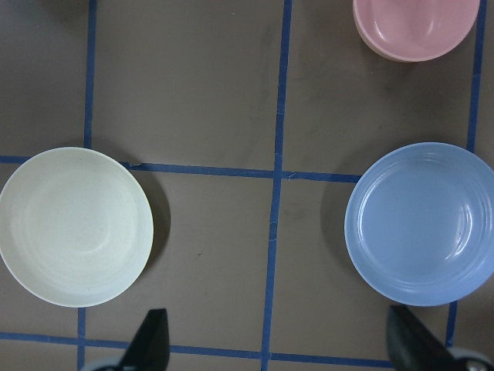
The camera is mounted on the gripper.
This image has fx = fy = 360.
I'm trying to aim at the pink plate at column 404, row 30 — tell me the sideways and up/down shift. [cm] Format: JSON Positive means right and up.
Answer:
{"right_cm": 17.6, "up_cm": 21.4}
From the tips of the fingers, how far is it to the white plate at column 76, row 218 in cm? Format: JSON
Answer:
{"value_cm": 38.5}
What's the lateral misalignment of the blue plate at column 419, row 235 relative to the jaws in cm? Format: JSON Count right as positive.
Answer:
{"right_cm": 20.4}
If the hand keeps moving straight where it points, how far until the fingertips are level with the blue plate at column 419, row 235 in cm? Format: JSON
Answer:
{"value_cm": 29.3}
How far must you still advance to be level with the pink plate at column 404, row 30 in cm? Format: JSON
Answer:
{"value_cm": 30.2}
